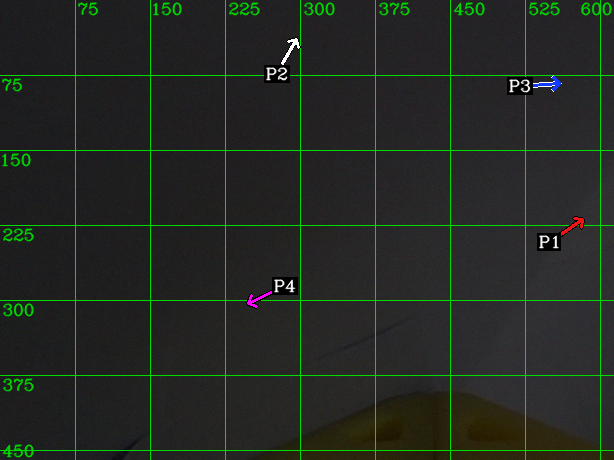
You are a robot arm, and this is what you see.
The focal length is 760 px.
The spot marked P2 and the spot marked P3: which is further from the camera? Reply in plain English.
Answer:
My answer is the spot marked P3.
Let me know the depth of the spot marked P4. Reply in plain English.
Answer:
About 7.0 cm.
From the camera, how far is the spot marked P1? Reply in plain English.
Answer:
About 11.1 cm.
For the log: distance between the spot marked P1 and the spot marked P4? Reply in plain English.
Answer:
Straight line: 6.2 cm.
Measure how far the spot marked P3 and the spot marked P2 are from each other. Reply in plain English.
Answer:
Around 4.5 cm.
